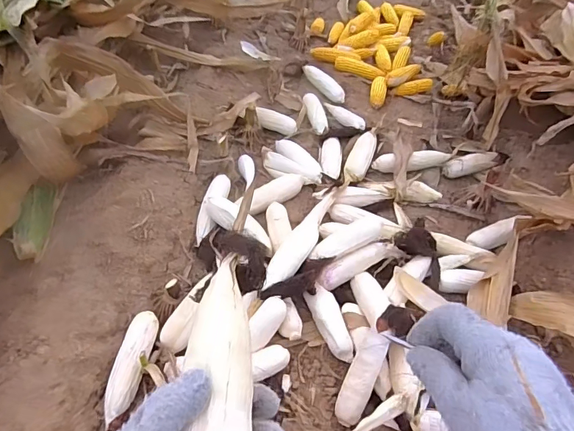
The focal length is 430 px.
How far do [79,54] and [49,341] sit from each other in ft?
2.596

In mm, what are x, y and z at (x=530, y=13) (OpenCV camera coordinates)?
(822, -681, 1461)

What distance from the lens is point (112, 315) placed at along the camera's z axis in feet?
2.811

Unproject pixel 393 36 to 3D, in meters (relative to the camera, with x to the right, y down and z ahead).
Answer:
(0.420, -0.705, 1.702)

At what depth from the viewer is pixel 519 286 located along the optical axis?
3.369 feet

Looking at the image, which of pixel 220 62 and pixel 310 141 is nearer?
pixel 310 141

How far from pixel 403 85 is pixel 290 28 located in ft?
1.744

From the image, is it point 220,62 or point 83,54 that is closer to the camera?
point 83,54

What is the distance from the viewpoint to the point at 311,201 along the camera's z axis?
1.121 m

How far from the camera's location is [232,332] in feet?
1.014

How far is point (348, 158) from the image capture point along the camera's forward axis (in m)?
1.200

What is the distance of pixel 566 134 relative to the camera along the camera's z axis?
1291 mm

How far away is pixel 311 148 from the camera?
1.300 m

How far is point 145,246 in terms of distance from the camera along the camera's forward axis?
38.08 inches

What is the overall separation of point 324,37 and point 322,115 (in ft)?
1.895

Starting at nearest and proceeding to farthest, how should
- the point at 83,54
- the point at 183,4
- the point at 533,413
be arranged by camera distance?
the point at 533,413
the point at 83,54
the point at 183,4

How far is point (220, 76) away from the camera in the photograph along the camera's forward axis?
1.444 meters

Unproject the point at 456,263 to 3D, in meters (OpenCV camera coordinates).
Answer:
(0.399, 0.113, 1.016)

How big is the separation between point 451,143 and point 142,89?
946mm

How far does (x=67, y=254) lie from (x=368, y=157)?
0.791m

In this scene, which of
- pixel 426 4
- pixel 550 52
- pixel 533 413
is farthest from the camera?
pixel 426 4

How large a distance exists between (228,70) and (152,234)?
0.723m

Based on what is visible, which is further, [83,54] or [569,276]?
[83,54]
